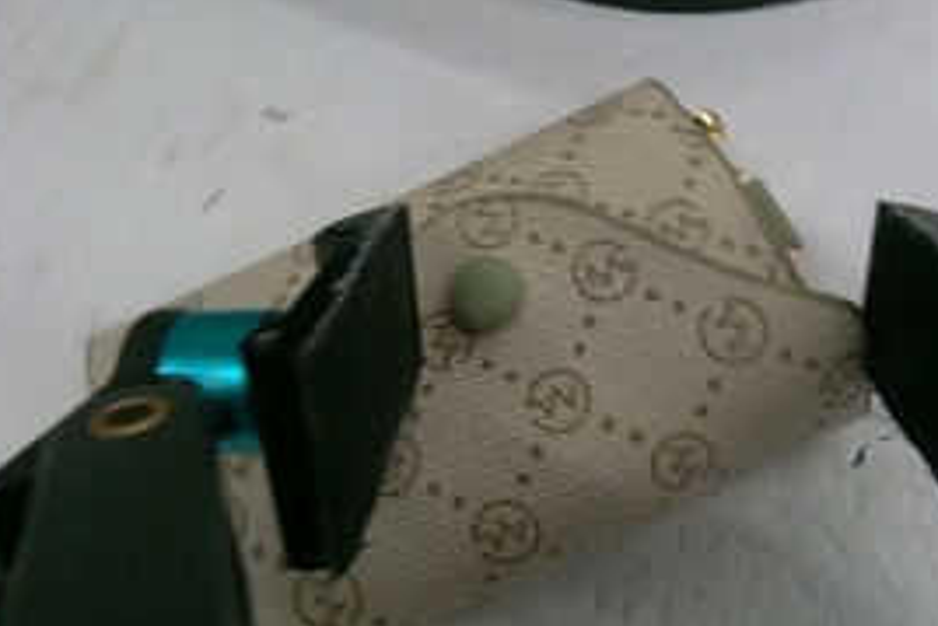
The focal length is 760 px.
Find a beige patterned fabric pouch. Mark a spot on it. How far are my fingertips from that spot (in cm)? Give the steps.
Where the fingertips would meet: pixel (640, 344), depth ~ 11.2 cm
Beige patterned fabric pouch: pixel (670, 365), depth ~ 9.4 cm
Ahead = object depth - fingertip depth = 9.4 - 11.2 = -1.8 cm
Right of the fingertips ~ 0.2 cm
Down from the fingertips ~ 0.2 cm
Distance = sqrt(ahead**2 + right**2 + down**2) = sqrt((-1.8)**2 + 0.2**2 + 0.2**2) = 1.8 cm
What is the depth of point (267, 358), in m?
0.068
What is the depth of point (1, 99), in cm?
15.7
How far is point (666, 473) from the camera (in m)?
0.095
